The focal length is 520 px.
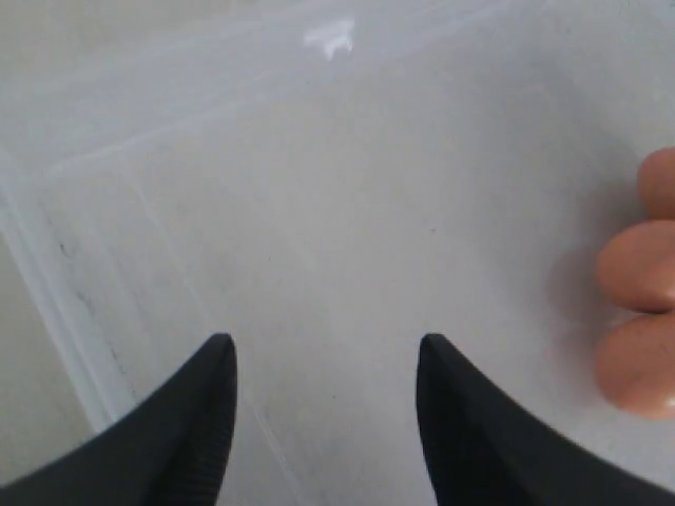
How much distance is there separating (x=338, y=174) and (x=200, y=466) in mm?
190

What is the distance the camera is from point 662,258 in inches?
8.88

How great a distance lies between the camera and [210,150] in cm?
25.5

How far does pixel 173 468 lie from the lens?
0.07 m

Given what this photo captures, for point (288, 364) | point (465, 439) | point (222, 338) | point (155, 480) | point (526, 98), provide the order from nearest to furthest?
point (155, 480)
point (465, 439)
point (222, 338)
point (288, 364)
point (526, 98)

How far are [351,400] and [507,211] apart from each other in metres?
0.13

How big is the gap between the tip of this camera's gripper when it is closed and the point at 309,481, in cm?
11.3

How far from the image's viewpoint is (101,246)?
0.23m

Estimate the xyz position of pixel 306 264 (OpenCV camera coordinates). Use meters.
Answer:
(-0.014, 0.015, 0.244)

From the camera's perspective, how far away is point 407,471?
0.717 feet

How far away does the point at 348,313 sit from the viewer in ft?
0.78

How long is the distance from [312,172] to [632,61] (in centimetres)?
23.3

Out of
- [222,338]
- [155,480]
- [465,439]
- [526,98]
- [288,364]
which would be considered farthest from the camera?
[526,98]

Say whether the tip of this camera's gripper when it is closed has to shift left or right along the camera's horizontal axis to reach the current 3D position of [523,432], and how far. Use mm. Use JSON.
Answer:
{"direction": "right", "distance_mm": 29}

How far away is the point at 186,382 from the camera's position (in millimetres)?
92

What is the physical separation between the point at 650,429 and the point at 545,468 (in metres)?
0.23

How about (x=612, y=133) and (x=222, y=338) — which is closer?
(x=222, y=338)

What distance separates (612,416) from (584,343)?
0.04 metres

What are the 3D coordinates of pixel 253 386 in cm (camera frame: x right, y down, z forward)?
(-3.4, 6.5, 21.8)

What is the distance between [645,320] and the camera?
0.735 feet

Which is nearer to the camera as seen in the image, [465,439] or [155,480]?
[155,480]

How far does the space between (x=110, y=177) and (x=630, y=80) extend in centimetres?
31.3

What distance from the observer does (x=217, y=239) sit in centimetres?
23.9

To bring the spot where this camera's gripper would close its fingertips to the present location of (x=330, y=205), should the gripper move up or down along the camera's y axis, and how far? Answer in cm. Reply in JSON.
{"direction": "up", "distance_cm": 4.5}

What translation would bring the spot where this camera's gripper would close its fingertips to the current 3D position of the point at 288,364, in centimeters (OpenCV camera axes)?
(-2.0, 2.5, 10.5)

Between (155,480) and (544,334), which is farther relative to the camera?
(544,334)

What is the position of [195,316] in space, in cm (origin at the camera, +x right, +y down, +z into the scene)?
(-6.0, 3.6, 22.4)
